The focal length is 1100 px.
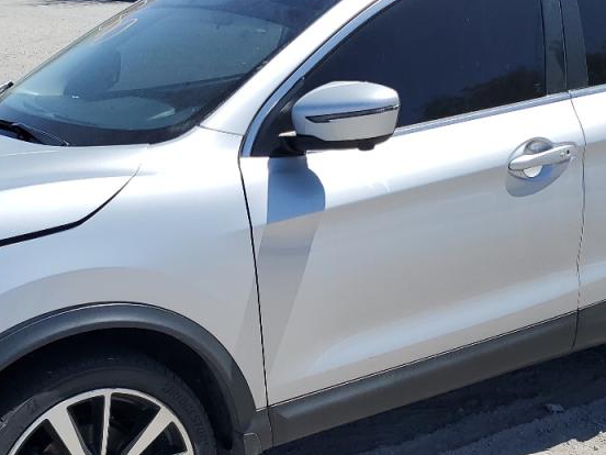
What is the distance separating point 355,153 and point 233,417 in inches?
33.5

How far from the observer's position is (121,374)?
9.41 feet

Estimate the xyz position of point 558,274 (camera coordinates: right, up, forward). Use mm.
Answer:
(850, -158, 3698)

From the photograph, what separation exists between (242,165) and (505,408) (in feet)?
5.92

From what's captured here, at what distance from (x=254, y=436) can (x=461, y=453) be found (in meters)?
1.10

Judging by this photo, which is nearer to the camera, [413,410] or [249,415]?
[249,415]

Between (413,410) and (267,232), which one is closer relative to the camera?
(267,232)

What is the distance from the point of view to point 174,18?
12.6 ft

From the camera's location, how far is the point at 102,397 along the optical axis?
9.38ft

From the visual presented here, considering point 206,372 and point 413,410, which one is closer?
point 206,372

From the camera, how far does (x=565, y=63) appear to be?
376 cm

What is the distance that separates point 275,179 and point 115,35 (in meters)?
1.21

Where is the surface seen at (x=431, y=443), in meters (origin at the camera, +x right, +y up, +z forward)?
(0.48, -0.80, 4.05)

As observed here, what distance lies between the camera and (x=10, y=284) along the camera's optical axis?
8.82 ft

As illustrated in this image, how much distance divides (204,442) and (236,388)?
182 millimetres

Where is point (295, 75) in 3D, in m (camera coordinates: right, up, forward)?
(-0.02, 0.44, 3.23)

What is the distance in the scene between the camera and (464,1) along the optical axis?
11.8 ft

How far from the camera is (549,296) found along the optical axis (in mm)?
3697

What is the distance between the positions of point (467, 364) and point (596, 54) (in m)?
1.18

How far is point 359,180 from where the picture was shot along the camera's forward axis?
3.22 m

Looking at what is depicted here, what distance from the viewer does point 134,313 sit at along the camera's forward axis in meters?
2.85
